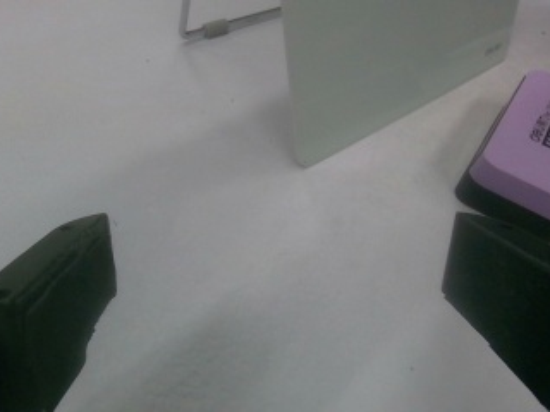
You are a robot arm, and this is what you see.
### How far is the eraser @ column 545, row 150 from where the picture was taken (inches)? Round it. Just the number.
7

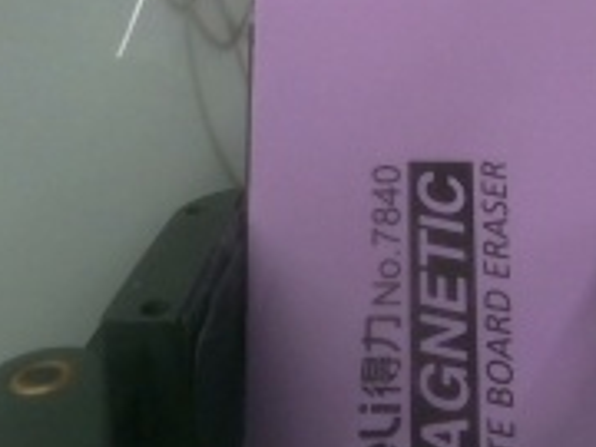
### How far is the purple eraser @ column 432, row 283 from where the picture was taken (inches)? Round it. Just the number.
3

